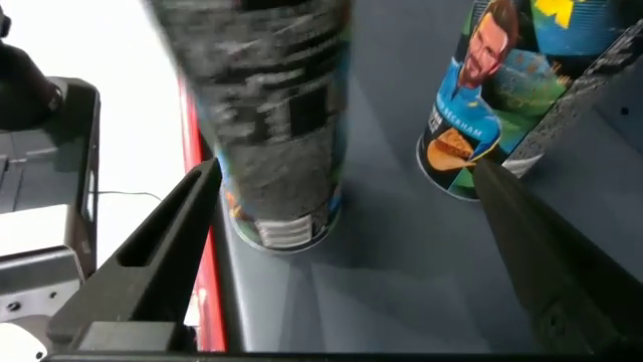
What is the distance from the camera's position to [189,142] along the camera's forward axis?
0.784ft

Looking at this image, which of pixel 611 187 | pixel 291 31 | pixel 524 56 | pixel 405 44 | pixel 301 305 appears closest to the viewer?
pixel 291 31

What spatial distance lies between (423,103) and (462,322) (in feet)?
0.524

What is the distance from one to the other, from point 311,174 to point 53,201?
1.209ft

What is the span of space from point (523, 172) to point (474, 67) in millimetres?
74

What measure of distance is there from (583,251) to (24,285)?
46.0cm

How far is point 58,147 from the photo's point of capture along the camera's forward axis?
0.398 m

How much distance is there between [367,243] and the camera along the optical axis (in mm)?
195

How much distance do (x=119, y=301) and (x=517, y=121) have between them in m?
0.163

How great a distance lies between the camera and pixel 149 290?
0.072 metres

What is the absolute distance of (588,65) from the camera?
0.116 metres

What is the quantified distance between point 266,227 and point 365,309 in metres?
0.069

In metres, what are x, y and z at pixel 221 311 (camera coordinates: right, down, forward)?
(-0.052, 0.069, 0.173)

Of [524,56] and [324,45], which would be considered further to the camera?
[524,56]

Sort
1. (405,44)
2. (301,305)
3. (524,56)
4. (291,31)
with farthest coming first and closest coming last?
(405,44) > (301,305) > (524,56) > (291,31)

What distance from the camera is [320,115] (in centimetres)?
12.2

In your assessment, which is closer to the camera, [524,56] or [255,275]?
[524,56]

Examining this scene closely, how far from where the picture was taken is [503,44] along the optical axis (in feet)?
0.438

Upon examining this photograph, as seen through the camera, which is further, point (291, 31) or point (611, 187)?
point (611, 187)

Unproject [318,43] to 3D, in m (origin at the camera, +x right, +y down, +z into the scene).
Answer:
(0.000, -0.042, 0.100)

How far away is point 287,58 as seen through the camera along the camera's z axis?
0.098 metres

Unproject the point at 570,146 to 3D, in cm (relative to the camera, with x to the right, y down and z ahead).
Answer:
(18.2, -2.5, 23.6)

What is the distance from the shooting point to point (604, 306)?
6.7 centimetres
